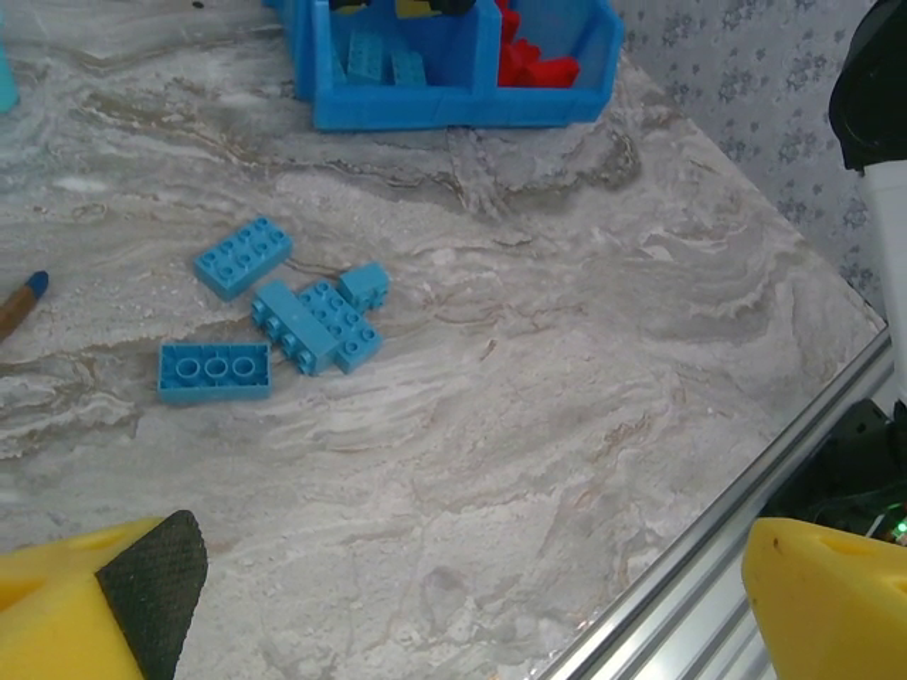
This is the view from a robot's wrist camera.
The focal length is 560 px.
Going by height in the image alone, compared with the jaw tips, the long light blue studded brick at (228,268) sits higher.
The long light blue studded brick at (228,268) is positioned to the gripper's left.
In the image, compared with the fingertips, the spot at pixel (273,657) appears lower.
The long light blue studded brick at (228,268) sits 37.9 centimetres from the camera.
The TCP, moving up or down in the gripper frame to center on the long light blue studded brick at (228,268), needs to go 4.7 centimetres down.
